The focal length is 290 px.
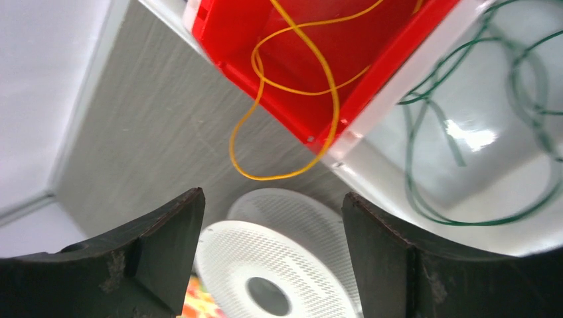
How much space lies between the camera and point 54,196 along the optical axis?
72.8 centimetres

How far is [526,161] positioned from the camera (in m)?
0.20

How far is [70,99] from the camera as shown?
1.469 ft

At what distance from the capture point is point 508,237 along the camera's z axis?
22.1cm

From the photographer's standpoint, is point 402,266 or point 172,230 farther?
point 172,230

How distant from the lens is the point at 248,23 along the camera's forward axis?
0.733ft

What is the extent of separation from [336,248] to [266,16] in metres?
0.24

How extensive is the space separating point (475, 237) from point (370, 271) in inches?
5.10

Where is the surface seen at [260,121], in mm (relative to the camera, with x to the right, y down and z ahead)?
(-18, -42, 296)

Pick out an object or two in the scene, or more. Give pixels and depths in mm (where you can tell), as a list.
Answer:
- yellow cable (272, 175)
- red bin (372, 53)
- white bin (465, 173): 218 mm

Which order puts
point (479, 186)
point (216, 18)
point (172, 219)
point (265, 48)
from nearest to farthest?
point (172, 219), point (216, 18), point (479, 186), point (265, 48)

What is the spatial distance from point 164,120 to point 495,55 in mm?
341

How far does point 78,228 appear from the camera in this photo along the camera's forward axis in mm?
692

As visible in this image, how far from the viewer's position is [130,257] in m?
0.08

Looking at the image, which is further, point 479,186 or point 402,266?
point 479,186

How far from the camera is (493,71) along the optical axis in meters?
0.18

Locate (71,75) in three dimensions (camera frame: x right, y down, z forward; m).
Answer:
(-0.296, -0.124, 0.406)

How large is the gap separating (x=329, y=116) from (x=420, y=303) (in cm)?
17.6
